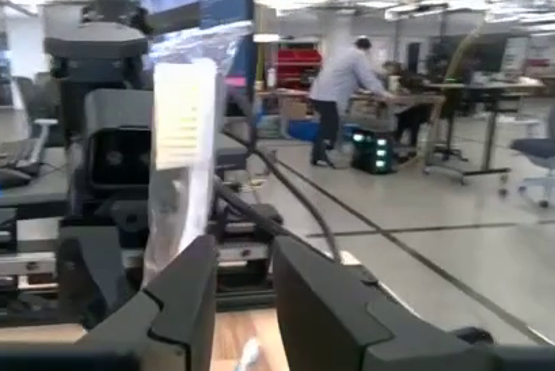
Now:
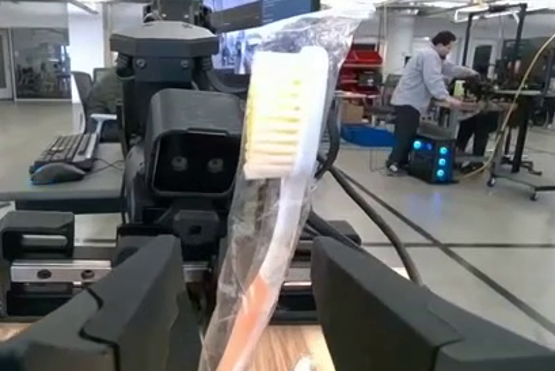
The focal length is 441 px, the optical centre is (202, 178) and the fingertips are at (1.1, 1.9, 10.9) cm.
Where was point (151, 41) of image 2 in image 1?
[83, 43]
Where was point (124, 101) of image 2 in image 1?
[61, 101]
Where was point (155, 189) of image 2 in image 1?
[93, 183]
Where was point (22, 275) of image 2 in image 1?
out of view
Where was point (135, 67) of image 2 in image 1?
[69, 68]
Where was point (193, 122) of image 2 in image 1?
[125, 120]
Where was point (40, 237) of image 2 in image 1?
out of view
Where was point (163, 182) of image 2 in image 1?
[100, 176]
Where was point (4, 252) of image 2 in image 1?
out of view
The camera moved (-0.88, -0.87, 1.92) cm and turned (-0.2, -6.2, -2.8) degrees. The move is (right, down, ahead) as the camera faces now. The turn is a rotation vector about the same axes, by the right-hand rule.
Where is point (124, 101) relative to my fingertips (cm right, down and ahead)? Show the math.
Same point in image 1: (61, 101)
Lens distortion: small
With the camera's turn undone = (61, 101) rotated by (0.2, 6.2, 2.8) degrees = (116, 96)
Disparity in x = 116 - 124 = -8 px, too small to triangulate
Estimated depth ≈ 28.0 cm
Right of the camera = (x - centre x) × depth / focal length = (124 - 202) × 28.0 / 441 = -5.0 cm
Down from the camera = (y - centre y) × depth / focal length = (101 - 178) × 28.0 / 441 = -4.9 cm
Offset = (right, down, depth) - fingertips = (-5.0, -4.9, 28.0) - (1.1, 1.9, 10.9) = (-6.1, -6.8, 17.1) cm
Between the fingers? no
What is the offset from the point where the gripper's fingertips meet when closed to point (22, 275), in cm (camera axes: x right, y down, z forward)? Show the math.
Same point in image 1: out of view, so can't triangulate
Estimated depth ≈ 20.9 cm
Right of the camera = (x - centre x) × depth / focal length = (22 - 202) × 20.9 / 441 = -8.5 cm
Down from the camera = (y - centre y) × depth / focal length = (275 - 178) × 20.9 / 441 = 4.6 cm
Offset = (right, down, depth) - fingertips = (-8.5, 4.6, 20.9) - (1.1, 1.9, 10.9) = (-9.6, 2.7, 10.0) cm
Between the fingers? no
